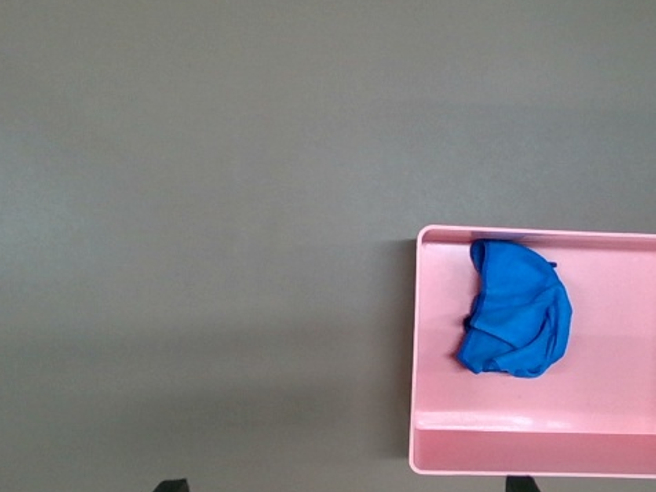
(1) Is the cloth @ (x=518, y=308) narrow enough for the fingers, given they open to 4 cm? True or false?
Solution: False
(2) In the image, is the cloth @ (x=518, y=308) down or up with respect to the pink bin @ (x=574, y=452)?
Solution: up
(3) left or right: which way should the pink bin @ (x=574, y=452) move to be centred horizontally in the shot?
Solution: left
